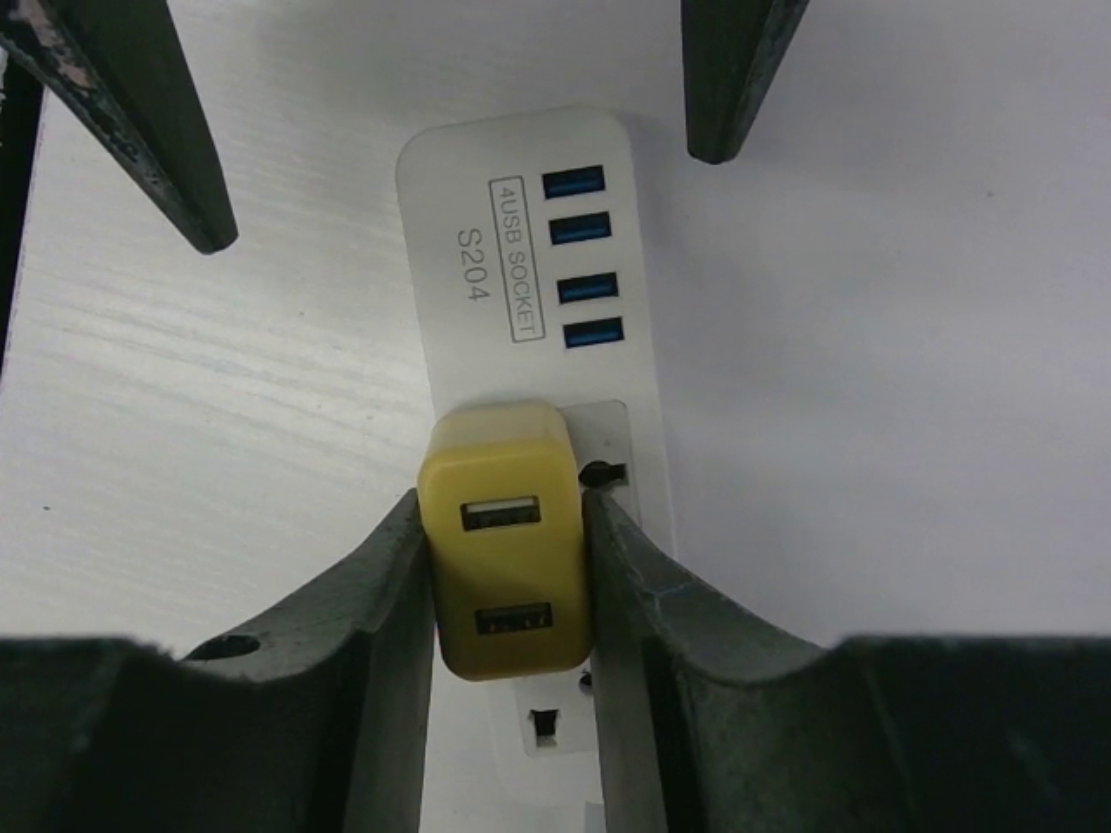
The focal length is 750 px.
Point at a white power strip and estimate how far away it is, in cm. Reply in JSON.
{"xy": [519, 216], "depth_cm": 15.2}
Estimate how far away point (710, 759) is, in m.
0.057
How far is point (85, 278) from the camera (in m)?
0.186
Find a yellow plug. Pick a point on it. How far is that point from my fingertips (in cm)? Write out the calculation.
Where the fingertips would meet: at (510, 504), depth ≈ 15.0 cm
Yellow plug: at (499, 472), depth ≈ 11.8 cm
Ahead = object depth - fingertip depth = 11.8 - 15.0 = -3.2 cm
Right of the fingertips ≈ -0.2 cm
Down from the fingertips ≈ -0.8 cm
Distance = sqrt(ahead^2 + right^2 + down^2) = sqrt((-3.2)^2 + (-0.2)^2 + (-0.8)^2) = 3.3 cm
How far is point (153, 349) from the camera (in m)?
0.190
